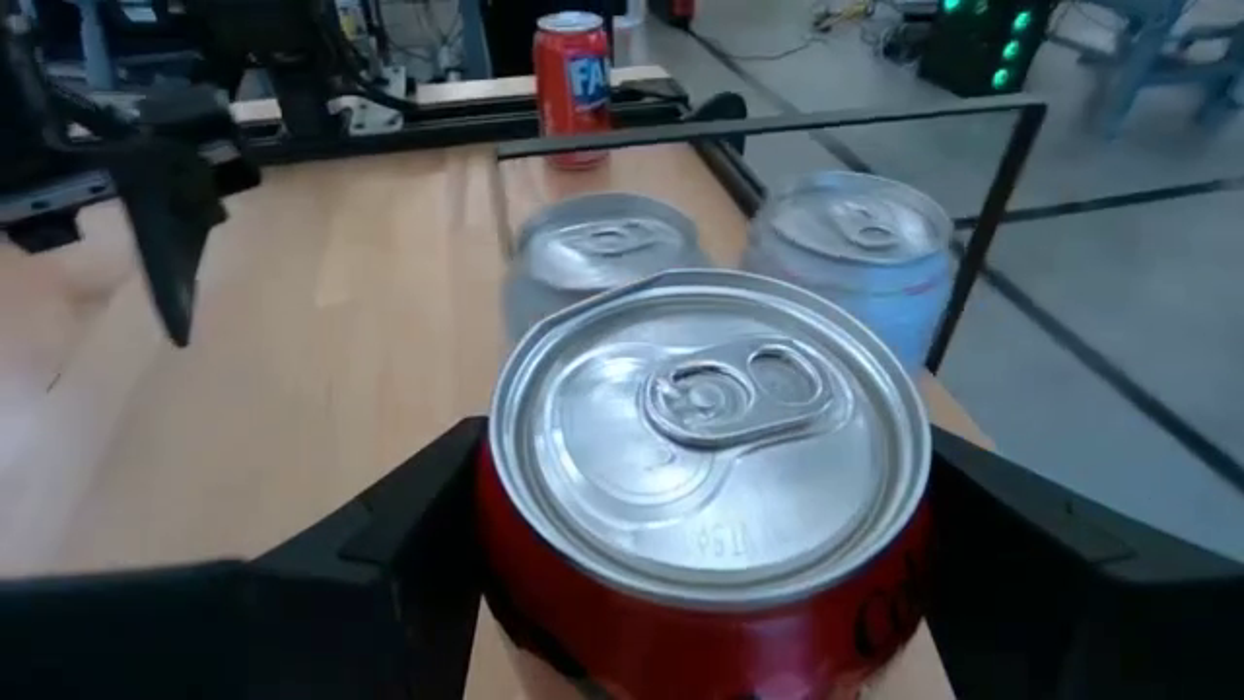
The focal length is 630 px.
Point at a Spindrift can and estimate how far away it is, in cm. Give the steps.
Position in the image: (603, 240)
Endpoints: (506, 284), (683, 214)
Size in pixels = sqrt((683 - 506)^2 + (284 - 214)^2) = 190 px
Real size ≈ 5.8 cm
Distance = focal length * real size / size in pixels = 630 * 5.8 / 190 = 19.2 cm
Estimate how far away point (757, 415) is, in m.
0.083
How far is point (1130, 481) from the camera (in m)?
1.239
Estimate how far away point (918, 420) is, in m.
0.083
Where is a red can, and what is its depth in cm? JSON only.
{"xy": [572, 39], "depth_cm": 50.9}
